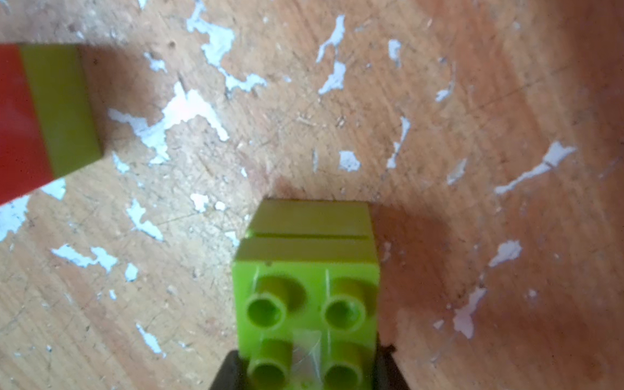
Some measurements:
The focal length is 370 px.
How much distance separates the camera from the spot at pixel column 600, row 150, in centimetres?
9.5 cm
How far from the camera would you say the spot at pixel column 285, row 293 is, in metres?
0.082 m
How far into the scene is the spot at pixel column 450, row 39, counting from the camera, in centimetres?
8.9 cm
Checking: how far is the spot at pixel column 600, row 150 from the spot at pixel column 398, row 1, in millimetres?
64 mm
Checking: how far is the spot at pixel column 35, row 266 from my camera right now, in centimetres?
12.4 cm
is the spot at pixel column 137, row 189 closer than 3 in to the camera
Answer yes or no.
no
